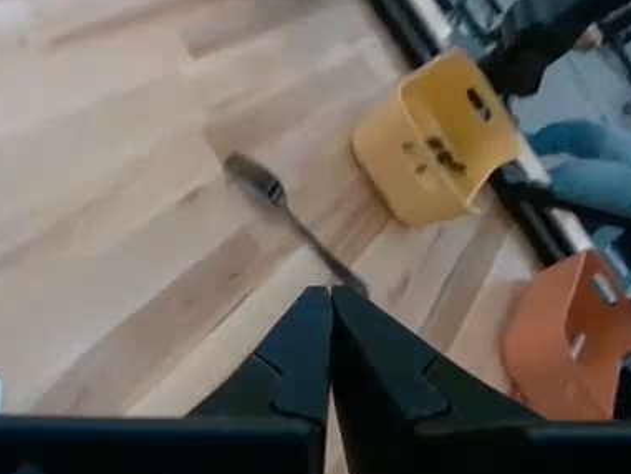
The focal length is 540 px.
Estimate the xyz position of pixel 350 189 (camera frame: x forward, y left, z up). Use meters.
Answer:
(0.520, -0.033, 0.046)

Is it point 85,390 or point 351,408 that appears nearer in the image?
point 351,408

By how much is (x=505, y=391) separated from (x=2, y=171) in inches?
20.05

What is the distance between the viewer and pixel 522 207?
728mm

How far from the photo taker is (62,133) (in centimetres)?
33.9

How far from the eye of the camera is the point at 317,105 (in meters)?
0.534

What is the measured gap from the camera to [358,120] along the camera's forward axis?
574mm

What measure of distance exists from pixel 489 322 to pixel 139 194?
410mm

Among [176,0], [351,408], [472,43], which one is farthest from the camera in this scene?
[472,43]

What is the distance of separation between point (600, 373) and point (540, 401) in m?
0.125

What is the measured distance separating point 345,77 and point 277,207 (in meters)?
0.219

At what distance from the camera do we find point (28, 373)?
0.916ft

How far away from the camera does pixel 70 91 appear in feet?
1.160

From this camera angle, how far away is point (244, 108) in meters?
0.462

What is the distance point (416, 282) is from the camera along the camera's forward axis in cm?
53.9

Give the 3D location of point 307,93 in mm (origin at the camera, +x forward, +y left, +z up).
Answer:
(530, 9, 143)

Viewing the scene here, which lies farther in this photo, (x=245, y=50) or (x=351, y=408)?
(x=245, y=50)

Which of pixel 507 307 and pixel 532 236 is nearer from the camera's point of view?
pixel 507 307

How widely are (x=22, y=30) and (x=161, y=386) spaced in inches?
9.99

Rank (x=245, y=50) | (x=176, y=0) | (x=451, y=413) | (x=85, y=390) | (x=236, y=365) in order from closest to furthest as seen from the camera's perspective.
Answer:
(x=451, y=413), (x=85, y=390), (x=236, y=365), (x=176, y=0), (x=245, y=50)

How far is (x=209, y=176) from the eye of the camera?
0.409 metres

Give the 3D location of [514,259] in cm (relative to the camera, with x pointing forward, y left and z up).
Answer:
(69.4, -25.0, -2.8)

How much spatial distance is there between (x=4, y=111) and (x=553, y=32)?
21.81 inches
